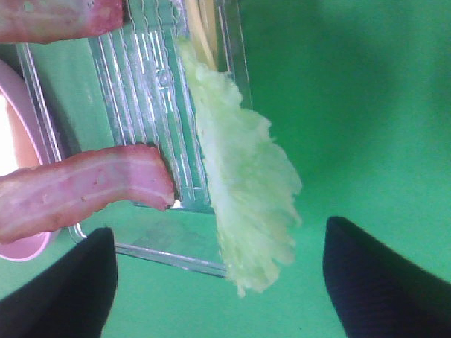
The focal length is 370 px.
The gripper needs to line up with the slice at pixel <28, 202>; what side-to-side move does that take in meters? left 0.110
How far must you still advance to be level with the slice at pixel <28, 202> in meters? Number only. 0.104
What's the move from fingertips to the lettuce, per gripper axis in meters? right 0.017, up 0.009, forward 0.032
